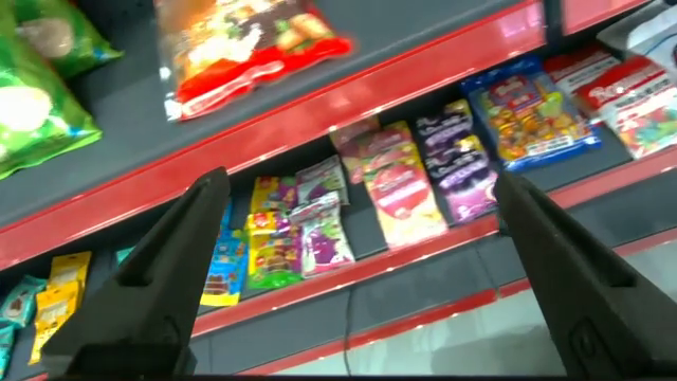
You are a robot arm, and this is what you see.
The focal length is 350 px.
Q1. Quick sanity check: the spot at (285, 57) more than 10 cm out from the camera? Answer yes or no.
A1. Yes.

Q2. How far away from the viewer does the spot at (54, 109) sit, in cm? Just the number.
A2. 37.3

Q3. Estimate how far from the lens the spot at (309, 31) is. Report lengths in cm. Just the number.
A3. 30.3

Q4. Give the depth of the spot at (654, 258) relative to the camera. Report lengths in cm. Just the number.
A4. 92.8

Q5. The spot at (212, 70) is less than 80 cm from camera, true? Answer yes or no.
A5. Yes.

Q6. I need the actual distance from the spot at (212, 70) to the spot at (316, 311), not the on-screen one. Report lengths in cm. Just the number.
A6. 81.2

